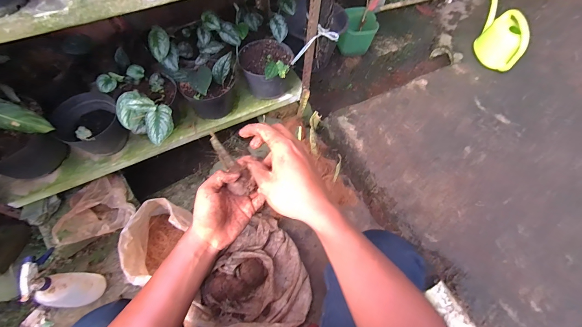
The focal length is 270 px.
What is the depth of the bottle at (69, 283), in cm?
69.5
